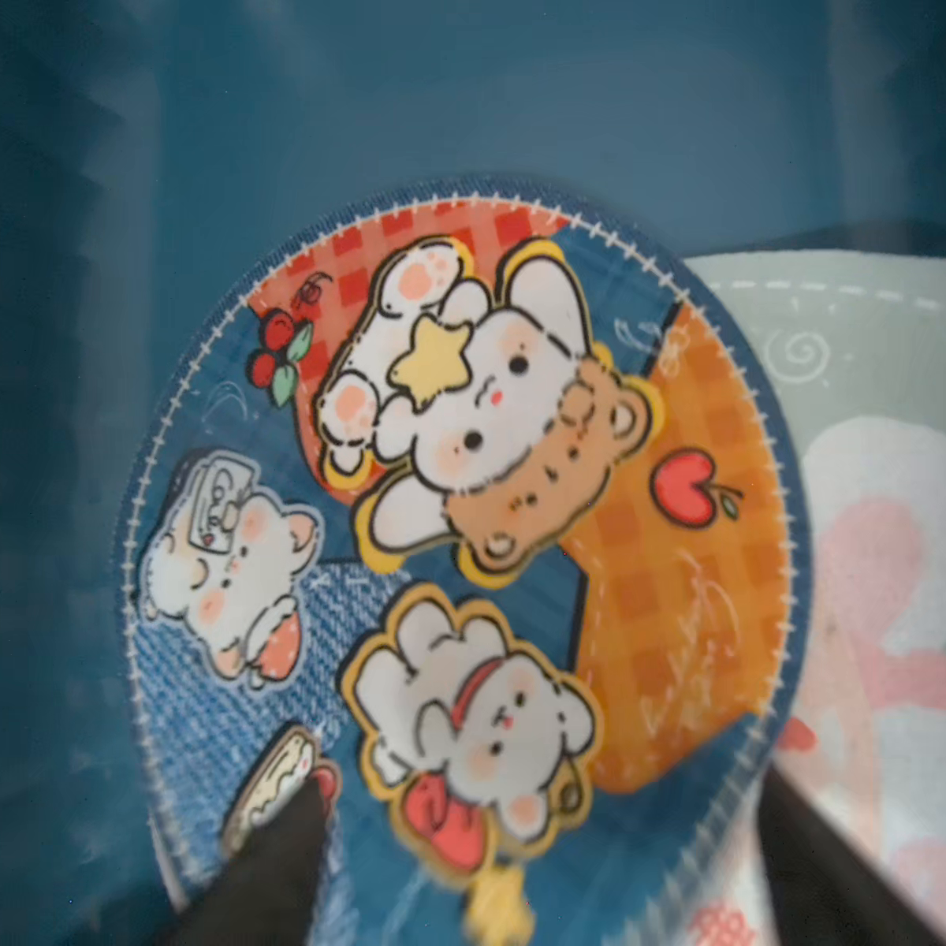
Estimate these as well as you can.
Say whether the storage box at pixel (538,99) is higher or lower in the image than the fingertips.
higher
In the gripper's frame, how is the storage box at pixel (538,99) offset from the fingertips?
left 0.2 centimetres, up 11.1 centimetres and forward 11.2 centimetres
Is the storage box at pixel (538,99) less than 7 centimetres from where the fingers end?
no
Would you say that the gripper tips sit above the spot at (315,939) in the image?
yes
